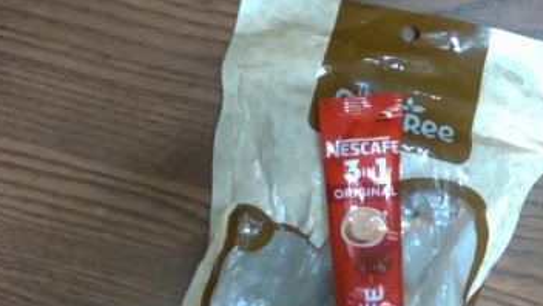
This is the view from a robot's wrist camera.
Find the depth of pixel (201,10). Approximately 24.0 cm
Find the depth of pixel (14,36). Approximately 25.2 cm
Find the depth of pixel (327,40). Approximately 22.1 cm
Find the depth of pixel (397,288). Approximately 20.0 cm
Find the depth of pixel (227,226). Approximately 23.0 cm
